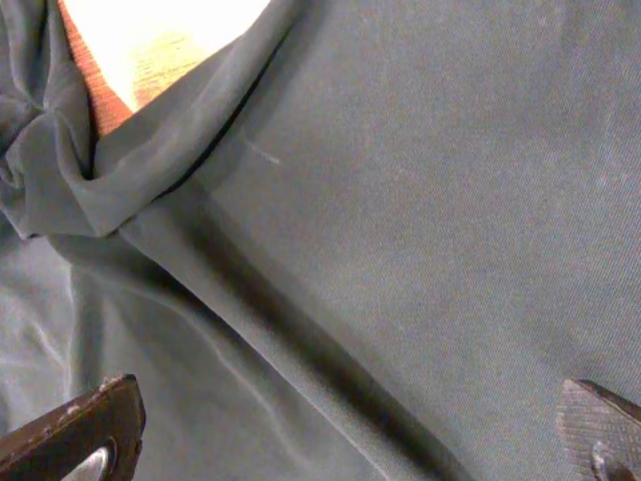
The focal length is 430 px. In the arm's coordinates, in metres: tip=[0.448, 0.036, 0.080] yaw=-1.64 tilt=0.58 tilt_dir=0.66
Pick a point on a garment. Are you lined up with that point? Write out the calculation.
Garment: at (419, 218)
Going straight down, the gripper lands at: (448, 324)
Gap right in the image ≈ -0.012 m
Gap up in the image ≈ 0.043 m
Image right, in the arm's axes = (cos(yaw), sin(yaw)) = (cos(-1.64), sin(-1.64)) = (-0.069, -0.998)
Image up, in the arm's axes = (-sin(yaw), cos(yaw)) = (0.998, -0.069)
Move = gap right * image right + gap up * image up = -0.012 * (-0.069, -0.998) + 0.043 * (0.998, -0.069) = (0.044, 0.009) m
Goal = tip + move = (0.448, 0.036) + (0.044, 0.009) = (0.492, 0.045) m
Length of the move = sqrt(0.044^2 + 0.009^2) = 0.045 m
Lined up (within 0.02 m)? 0.045 >= 0.02, so no
